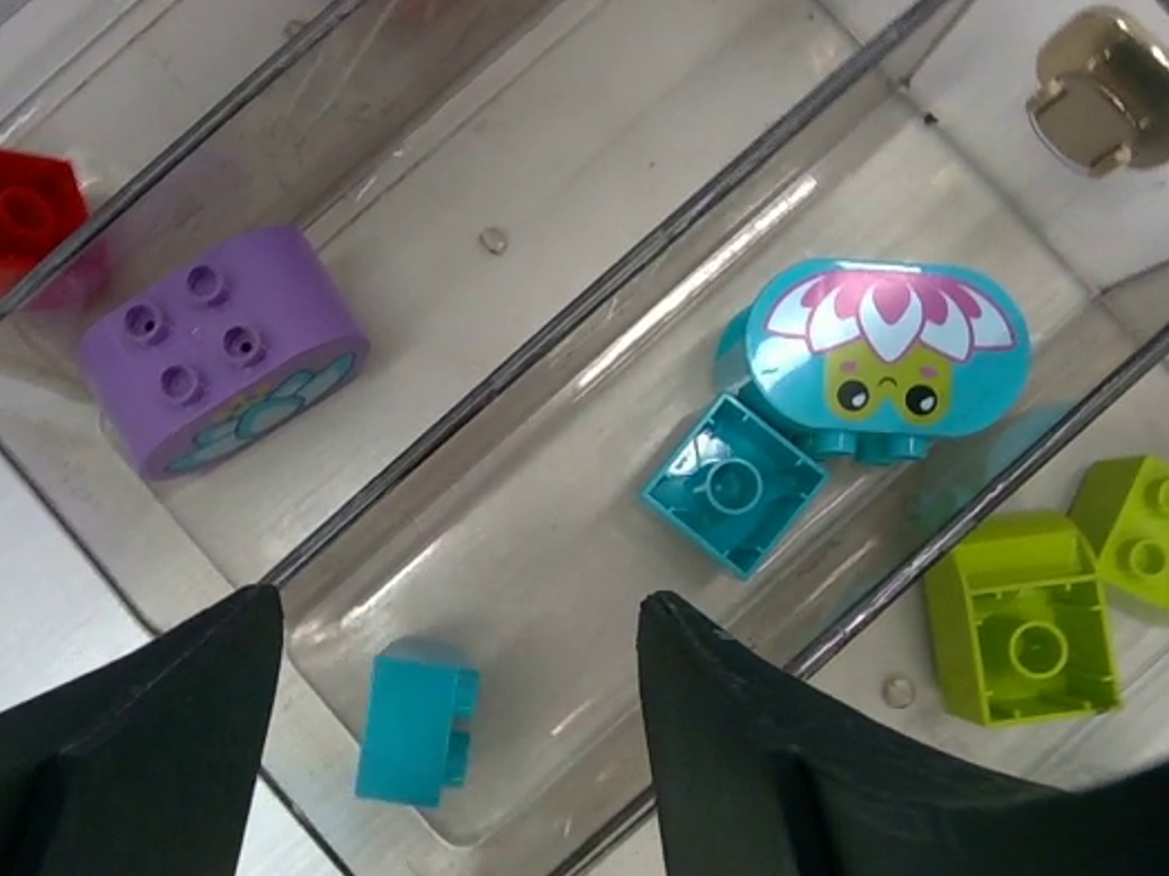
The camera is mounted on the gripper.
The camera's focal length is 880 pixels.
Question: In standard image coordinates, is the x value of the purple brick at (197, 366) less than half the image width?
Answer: yes

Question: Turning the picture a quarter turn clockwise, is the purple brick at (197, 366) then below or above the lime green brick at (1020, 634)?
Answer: above

